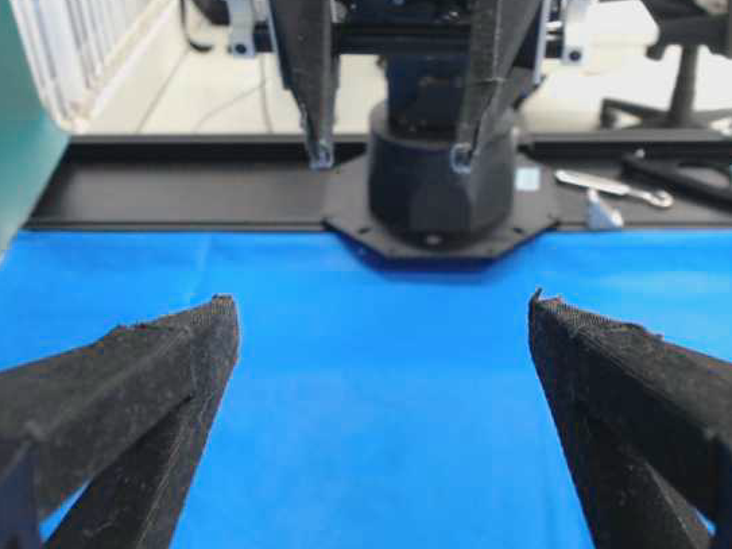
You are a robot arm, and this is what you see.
- estimated 3D distance, pixel (312,437) to pixel (449,319): 15cm
- true distance pixel (618,409) to pixel (697,16): 216cm
- range to pixel (349,312): 65cm
- pixel (414,488) z-depth: 50cm
- which nearer pixel (697,16) vs pixel (421,88): pixel (421,88)
- camera range to pixel (449,319): 64cm
- Euclidean pixel (414,488)–pixel (421,88): 32cm
